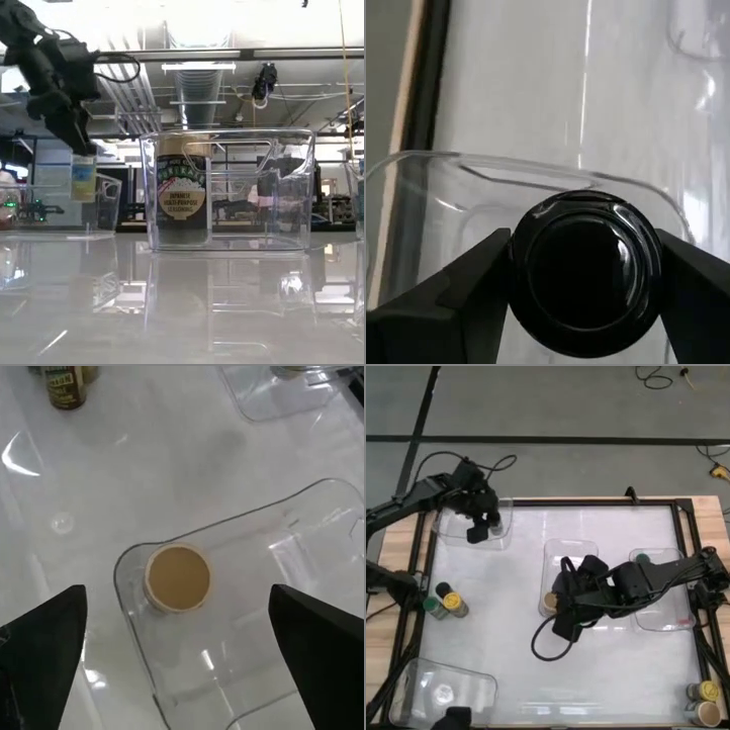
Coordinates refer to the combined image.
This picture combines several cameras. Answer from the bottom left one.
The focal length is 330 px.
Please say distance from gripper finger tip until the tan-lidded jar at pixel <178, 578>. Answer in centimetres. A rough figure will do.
Measured at the fingertips, my distance to the tan-lidded jar at pixel <178, 578> is 17 cm.
